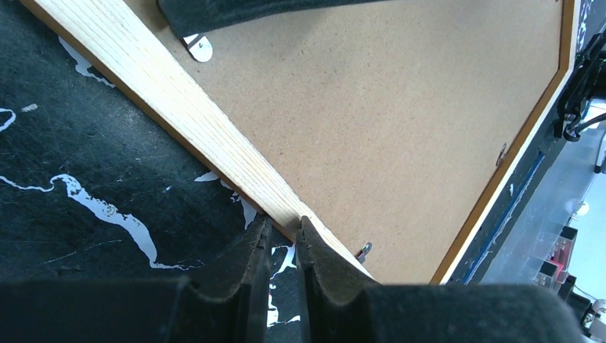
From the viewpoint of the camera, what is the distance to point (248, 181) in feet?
0.416

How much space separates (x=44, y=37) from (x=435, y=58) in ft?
0.627

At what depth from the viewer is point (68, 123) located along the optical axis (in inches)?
3.81

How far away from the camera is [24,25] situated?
0.084 meters

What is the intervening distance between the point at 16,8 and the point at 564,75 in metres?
0.463

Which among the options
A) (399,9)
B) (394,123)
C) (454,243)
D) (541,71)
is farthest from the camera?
(541,71)

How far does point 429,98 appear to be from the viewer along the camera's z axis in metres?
0.213

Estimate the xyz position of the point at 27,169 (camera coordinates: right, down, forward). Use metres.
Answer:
(-0.080, -0.001, 0.093)

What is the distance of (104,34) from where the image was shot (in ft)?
0.277

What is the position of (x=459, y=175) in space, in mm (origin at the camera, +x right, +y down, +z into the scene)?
(127, 4, 279)

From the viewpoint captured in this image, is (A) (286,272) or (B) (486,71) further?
(B) (486,71)

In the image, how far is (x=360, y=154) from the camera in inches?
7.19

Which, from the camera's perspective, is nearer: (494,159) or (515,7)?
(515,7)

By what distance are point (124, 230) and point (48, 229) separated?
0.023 m

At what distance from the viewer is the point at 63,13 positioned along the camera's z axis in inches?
3.09

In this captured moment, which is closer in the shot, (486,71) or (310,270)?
(310,270)

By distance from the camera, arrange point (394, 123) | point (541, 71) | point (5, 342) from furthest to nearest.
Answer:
1. point (541, 71)
2. point (394, 123)
3. point (5, 342)

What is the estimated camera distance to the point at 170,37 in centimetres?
10.3

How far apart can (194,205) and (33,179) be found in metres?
0.054

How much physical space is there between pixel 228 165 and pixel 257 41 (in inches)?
1.81

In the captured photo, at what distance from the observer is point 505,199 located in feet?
1.397

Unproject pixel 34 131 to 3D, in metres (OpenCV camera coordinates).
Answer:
(-0.076, -0.011, 0.092)

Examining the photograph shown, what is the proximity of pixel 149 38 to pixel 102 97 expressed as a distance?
2.6cm
